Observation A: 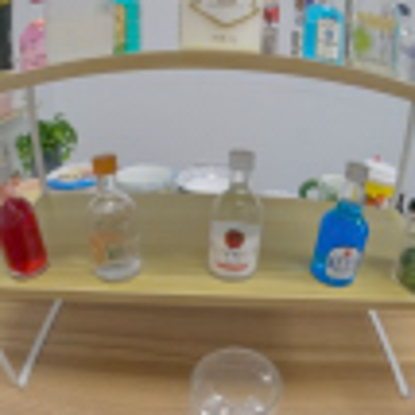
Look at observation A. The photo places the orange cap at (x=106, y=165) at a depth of 0.229 metres.
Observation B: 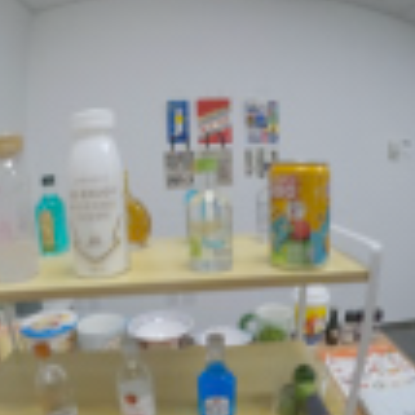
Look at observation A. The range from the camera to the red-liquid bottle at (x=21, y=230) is 0.240 metres.
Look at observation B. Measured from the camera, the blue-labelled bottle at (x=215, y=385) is 0.299 metres away.
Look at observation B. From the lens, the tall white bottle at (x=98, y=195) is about 0.276 metres away.
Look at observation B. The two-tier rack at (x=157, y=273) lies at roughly 0.291 metres from the camera.
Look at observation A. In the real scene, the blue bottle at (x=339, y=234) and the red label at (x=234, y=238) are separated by 0.079 metres, point to point.
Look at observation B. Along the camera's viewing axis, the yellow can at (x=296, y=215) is 0.274 metres out.
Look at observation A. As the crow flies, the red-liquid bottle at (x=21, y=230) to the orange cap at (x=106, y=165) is 0.090 metres.
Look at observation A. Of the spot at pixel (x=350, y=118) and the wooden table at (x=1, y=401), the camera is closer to the wooden table at (x=1, y=401).
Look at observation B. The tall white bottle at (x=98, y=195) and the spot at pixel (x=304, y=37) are 2.267 metres apart.
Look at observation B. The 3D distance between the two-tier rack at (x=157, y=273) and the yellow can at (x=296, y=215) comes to 0.130 metres.
